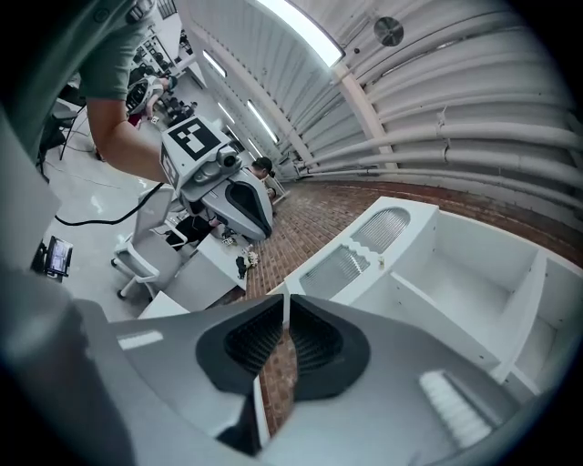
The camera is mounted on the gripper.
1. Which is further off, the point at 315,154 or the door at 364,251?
the point at 315,154
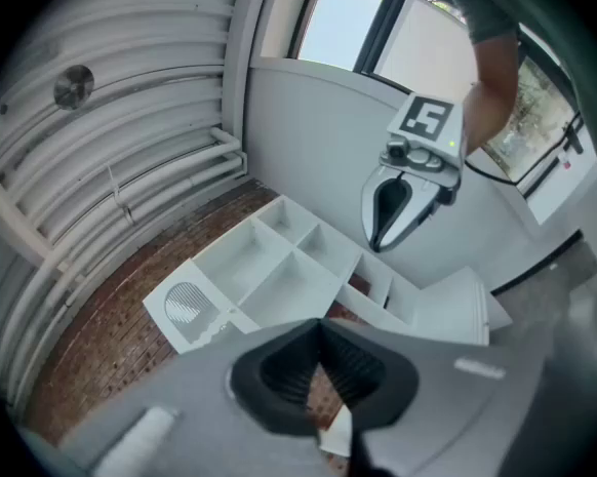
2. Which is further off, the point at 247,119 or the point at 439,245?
the point at 247,119
